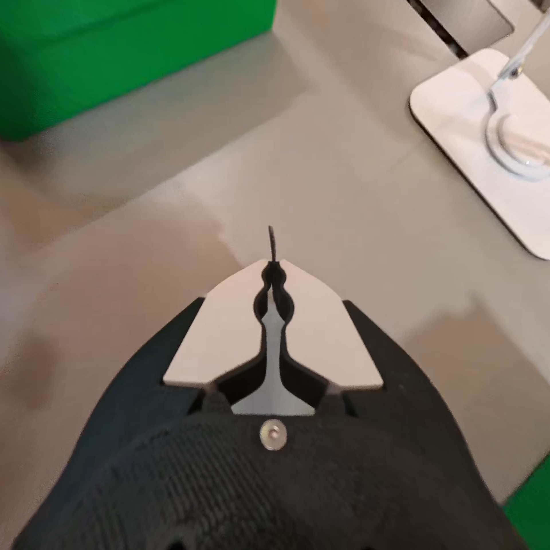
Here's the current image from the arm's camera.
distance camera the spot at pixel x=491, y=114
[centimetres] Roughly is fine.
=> Roughly 26cm.
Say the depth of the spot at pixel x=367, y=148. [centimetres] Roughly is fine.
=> Roughly 23cm.
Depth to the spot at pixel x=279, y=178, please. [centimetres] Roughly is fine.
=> Roughly 21cm.
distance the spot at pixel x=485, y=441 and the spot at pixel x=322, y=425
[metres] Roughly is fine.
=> Roughly 0.23m.
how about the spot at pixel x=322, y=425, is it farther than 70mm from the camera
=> No.
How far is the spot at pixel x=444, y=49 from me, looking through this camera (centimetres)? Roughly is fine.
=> Roughly 27cm.
